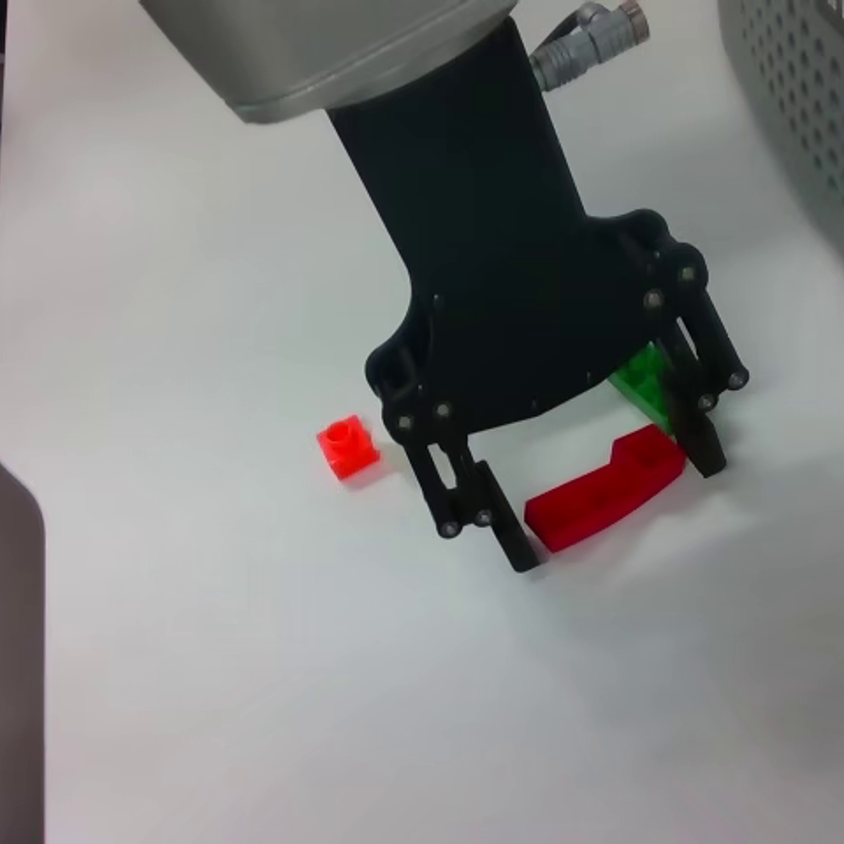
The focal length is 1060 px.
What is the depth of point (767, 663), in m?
0.276
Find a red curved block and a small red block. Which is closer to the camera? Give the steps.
Red curved block: at (584, 505), depth ≈ 30.9 cm
Small red block: at (350, 452), depth ≈ 34.6 cm
Compare the depths: 30.9 < 34.6
Answer: red curved block
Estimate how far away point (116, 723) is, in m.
0.320
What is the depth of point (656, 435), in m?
0.317
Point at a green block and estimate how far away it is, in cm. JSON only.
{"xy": [635, 378], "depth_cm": 33.0}
